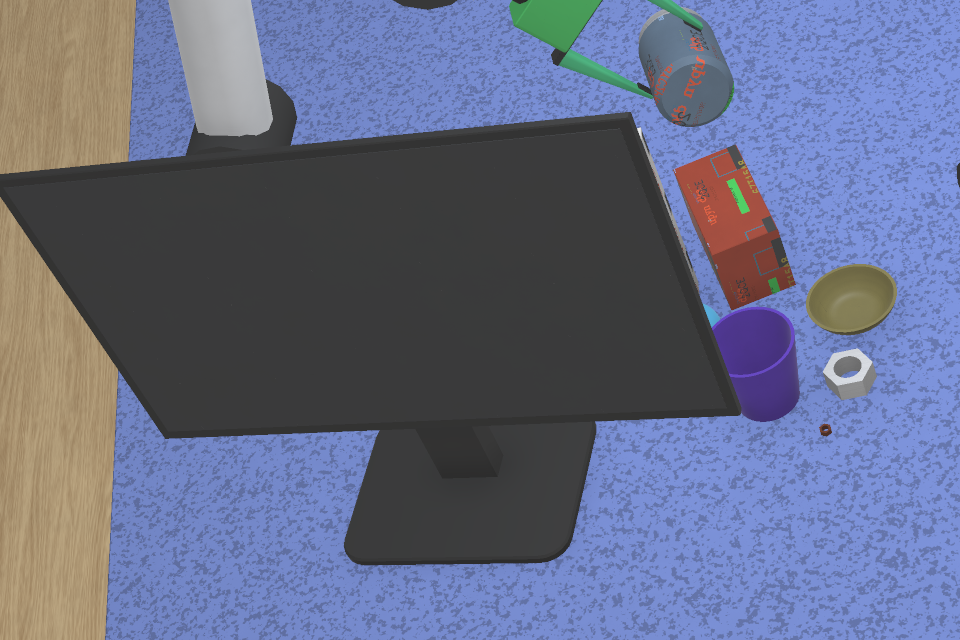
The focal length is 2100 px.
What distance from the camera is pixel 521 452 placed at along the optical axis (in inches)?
75.68

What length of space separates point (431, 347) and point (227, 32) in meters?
0.445

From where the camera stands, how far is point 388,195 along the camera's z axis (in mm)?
1638

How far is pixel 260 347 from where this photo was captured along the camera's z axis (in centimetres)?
182.3

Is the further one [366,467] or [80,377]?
[80,377]

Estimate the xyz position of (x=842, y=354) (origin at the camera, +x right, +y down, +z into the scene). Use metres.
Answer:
(0.321, 0.031, 1.861)

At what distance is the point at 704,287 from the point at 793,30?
1.194 feet

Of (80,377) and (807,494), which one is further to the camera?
(80,377)

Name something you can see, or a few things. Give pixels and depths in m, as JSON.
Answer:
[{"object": "cup", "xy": [756, 352], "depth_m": 1.885}, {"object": "nut", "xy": [854, 382], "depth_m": 1.836}]

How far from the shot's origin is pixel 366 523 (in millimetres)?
1926

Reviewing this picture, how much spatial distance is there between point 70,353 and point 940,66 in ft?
6.378

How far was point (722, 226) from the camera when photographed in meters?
1.936

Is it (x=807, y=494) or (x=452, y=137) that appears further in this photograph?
(x=807, y=494)

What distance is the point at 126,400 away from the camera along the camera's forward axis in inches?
85.17

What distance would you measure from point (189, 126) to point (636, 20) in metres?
0.539

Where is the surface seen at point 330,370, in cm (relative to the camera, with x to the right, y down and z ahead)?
(-13.0, 4.4, 182.7)

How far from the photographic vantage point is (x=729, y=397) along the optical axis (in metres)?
1.738

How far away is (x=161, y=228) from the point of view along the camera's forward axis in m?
1.729
